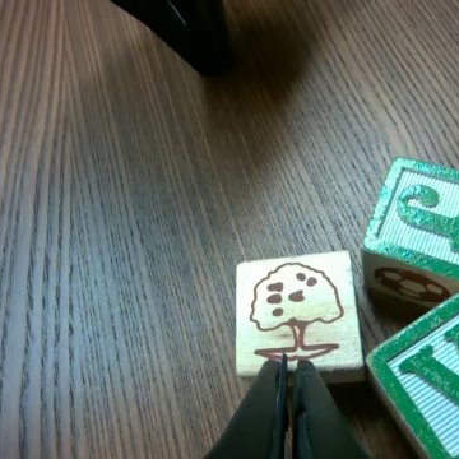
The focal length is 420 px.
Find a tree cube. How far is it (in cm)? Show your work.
Position in the image: (297, 314)
Edge pixels: (236, 326), (357, 315)
Size in the image = sqrt((357 - 236)^2 + (326 - 315)^2) = 121 px
Physical size ≈ 2.9 cm
Distance = focal length * physical size / size in the image = 420 * 2.9 / 121 = 10.1 cm
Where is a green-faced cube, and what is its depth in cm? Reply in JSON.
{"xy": [436, 217], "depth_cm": 10.5}
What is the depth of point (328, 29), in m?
0.183
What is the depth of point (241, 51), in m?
0.187
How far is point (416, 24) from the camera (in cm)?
17.4
